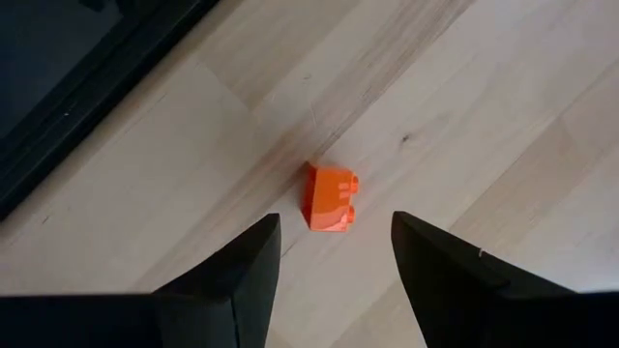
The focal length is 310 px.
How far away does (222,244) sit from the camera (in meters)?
0.182

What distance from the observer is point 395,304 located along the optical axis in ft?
0.666

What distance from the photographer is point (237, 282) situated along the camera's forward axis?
6.2 centimetres

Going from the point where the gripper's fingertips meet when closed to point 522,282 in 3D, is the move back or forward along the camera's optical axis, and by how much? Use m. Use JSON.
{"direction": "back", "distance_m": 0.050}

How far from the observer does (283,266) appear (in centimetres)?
18.9

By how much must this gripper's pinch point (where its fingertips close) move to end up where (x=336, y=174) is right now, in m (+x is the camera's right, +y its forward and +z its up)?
(0.005, 0.050, 0.018)

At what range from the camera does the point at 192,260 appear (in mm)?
181

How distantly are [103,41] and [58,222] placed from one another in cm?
10.0

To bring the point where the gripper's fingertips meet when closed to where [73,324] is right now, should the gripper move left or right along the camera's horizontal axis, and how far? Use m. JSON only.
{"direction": "left", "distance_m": 0.037}

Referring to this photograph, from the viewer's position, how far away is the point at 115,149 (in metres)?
0.168

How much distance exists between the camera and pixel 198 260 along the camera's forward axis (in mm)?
182

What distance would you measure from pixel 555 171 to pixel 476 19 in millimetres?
112

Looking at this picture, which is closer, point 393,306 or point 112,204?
point 112,204

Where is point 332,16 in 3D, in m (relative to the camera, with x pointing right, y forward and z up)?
(0.015, 0.173, 0.087)

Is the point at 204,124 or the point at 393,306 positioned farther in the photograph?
the point at 393,306

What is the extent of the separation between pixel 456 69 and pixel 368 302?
15.3cm

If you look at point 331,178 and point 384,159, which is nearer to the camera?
point 331,178

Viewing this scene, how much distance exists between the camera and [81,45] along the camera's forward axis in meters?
0.158

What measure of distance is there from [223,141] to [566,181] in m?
0.223

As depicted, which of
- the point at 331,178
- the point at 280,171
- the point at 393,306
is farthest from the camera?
the point at 393,306

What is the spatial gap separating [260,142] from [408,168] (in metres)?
0.090

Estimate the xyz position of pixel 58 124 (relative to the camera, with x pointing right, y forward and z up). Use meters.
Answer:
(-0.128, 0.162, 0.026)

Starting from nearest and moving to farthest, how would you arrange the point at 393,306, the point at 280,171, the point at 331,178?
the point at 331,178 < the point at 280,171 < the point at 393,306

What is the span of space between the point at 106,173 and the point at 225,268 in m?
0.137

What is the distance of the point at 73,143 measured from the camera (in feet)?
0.540

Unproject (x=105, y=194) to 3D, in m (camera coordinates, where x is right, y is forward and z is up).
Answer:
(-0.109, 0.170, -0.012)

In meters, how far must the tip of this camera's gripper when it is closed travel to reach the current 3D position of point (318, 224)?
0.051
